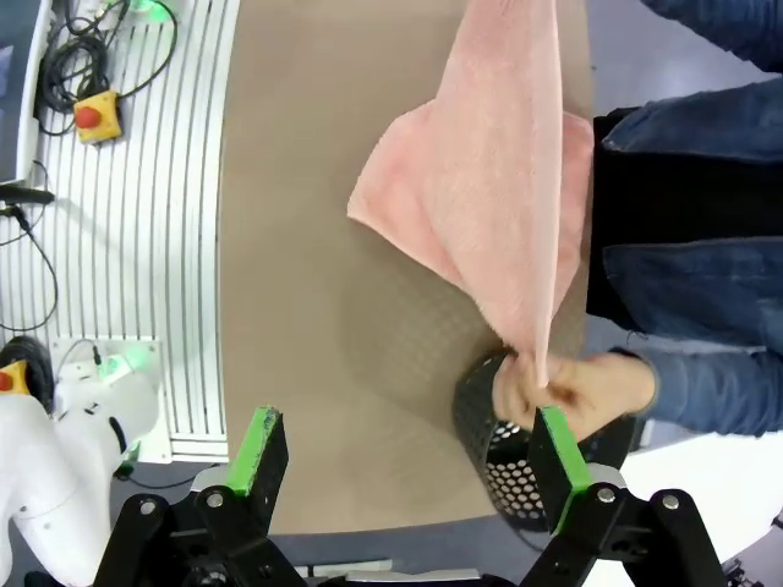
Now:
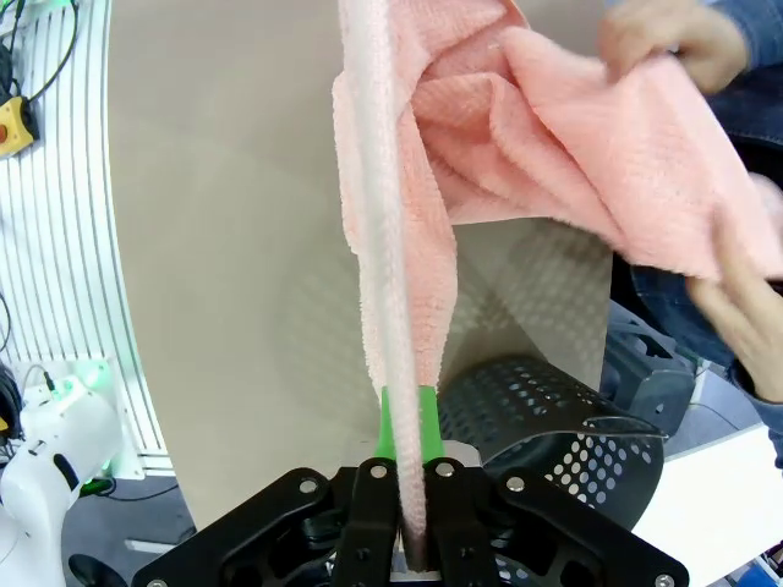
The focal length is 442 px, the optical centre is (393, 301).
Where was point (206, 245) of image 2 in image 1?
[299, 240]
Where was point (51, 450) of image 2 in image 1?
[106, 413]
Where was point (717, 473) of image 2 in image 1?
[672, 474]
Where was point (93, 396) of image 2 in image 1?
[137, 376]
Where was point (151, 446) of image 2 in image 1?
[183, 431]
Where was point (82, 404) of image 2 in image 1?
[129, 380]
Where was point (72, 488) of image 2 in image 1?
[122, 451]
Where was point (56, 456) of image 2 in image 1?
[111, 419]
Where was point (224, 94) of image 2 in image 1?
[329, 128]
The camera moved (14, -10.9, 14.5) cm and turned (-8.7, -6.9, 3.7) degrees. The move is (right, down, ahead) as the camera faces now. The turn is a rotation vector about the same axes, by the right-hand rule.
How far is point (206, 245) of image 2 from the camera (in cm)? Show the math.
Match in image 1: (299, 240)
Lens distortion: too large to triangulate
Estimated depth ~ 45.7 cm
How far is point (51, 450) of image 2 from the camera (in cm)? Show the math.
Match in image 1: (106, 413)
Lens distortion: too large to triangulate
Estimated depth ~ 47.0 cm
